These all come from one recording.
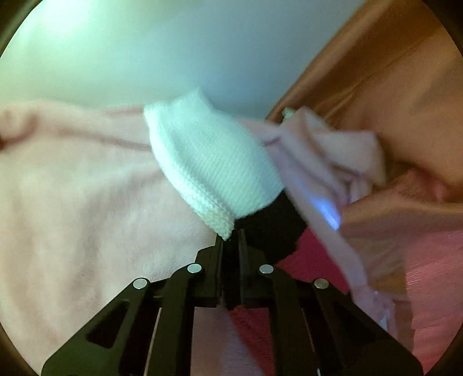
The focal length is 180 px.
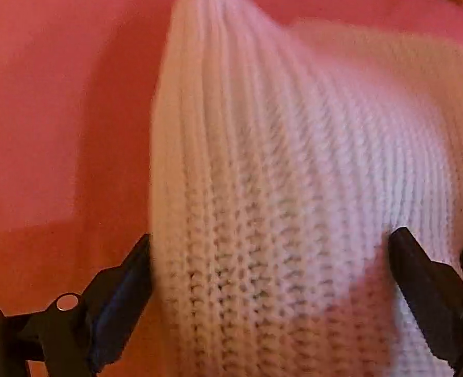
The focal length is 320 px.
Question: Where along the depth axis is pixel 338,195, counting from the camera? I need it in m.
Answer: About 0.102 m from the camera.

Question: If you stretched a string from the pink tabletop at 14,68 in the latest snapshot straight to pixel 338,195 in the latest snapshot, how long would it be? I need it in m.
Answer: Roughly 0.185 m in a straight line.

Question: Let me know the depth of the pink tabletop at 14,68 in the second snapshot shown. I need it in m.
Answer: It's roughly 0.147 m from the lens.

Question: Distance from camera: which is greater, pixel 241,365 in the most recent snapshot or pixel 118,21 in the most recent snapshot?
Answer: Pixel 118,21 in the most recent snapshot, it's more distant.

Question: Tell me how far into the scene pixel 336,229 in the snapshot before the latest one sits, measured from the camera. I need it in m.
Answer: 0.185 m from the camera.

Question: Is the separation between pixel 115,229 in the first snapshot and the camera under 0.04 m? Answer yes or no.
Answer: No.

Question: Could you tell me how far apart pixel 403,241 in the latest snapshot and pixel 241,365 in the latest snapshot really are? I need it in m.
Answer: Close to 0.066 m.

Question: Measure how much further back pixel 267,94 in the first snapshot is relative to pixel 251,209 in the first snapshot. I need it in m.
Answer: Roughly 0.092 m.

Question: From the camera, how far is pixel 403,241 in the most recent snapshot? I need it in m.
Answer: Around 0.097 m.

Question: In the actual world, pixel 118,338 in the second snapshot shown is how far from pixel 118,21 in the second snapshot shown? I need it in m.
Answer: roughly 0.182 m

